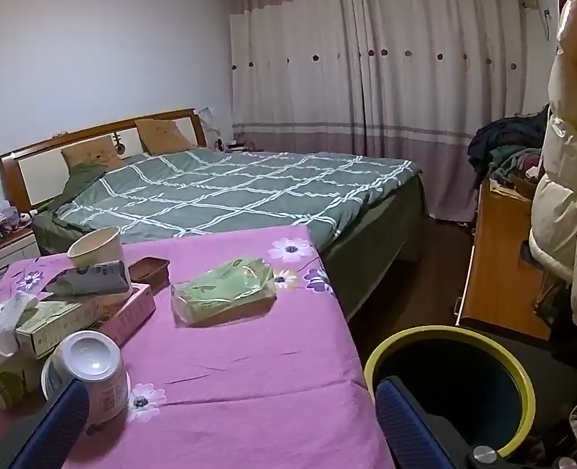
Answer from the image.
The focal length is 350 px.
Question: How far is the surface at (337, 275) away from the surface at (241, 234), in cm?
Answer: 60 centimetres

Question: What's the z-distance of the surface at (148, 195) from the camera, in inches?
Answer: 74 inches

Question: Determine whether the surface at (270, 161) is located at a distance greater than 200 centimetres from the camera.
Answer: yes

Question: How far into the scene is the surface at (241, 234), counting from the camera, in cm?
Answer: 64 centimetres

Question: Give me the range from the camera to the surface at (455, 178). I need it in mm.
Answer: 2733 millimetres

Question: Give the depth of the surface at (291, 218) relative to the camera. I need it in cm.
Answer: 126 centimetres

